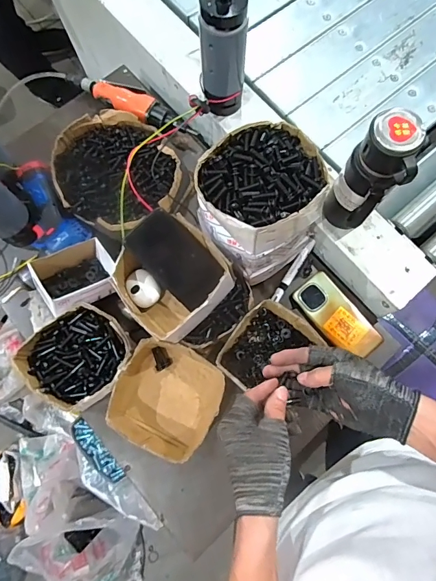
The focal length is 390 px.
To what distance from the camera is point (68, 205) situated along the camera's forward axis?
68.5 cm

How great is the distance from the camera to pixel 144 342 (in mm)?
631

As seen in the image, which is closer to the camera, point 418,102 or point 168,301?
point 168,301

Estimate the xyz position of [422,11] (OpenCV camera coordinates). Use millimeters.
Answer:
(427, -583, 754)

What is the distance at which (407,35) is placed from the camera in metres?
0.744

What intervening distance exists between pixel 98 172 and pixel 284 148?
370 millimetres

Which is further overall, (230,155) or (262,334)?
(262,334)

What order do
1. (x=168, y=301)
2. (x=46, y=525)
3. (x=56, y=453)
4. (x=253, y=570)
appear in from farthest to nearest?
1. (x=56, y=453)
2. (x=46, y=525)
3. (x=168, y=301)
4. (x=253, y=570)

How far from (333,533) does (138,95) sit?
0.759 meters

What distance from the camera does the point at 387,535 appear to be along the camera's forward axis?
35.7 cm

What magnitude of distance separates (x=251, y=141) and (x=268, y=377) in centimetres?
30.2

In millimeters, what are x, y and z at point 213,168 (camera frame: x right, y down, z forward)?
(-6, -158, 493)

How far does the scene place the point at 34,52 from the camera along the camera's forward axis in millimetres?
1359

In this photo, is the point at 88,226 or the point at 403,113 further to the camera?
the point at 88,226

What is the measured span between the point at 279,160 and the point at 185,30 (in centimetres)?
46.8

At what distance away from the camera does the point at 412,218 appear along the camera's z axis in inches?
25.85

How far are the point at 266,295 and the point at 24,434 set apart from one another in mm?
976

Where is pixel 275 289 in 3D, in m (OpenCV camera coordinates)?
(0.105, -0.002, 0.708)

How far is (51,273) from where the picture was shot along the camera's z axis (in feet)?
2.231

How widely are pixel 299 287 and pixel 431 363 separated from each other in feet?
1.800

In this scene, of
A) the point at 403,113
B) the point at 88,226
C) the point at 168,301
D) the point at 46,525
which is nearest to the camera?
the point at 403,113

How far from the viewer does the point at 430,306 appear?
103.2cm

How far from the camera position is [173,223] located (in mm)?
574
